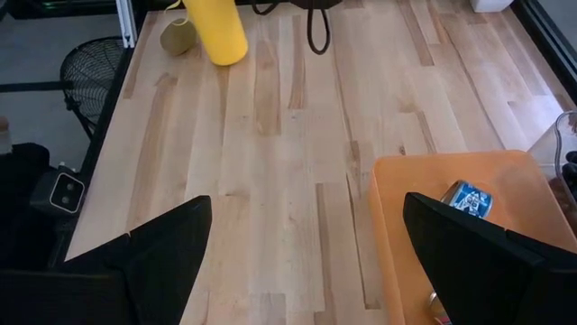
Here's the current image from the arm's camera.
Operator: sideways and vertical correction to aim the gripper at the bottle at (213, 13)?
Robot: 120 mm to the left; 105 mm up
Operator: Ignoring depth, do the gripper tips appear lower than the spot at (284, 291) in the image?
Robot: no
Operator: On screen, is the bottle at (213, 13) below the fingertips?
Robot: no
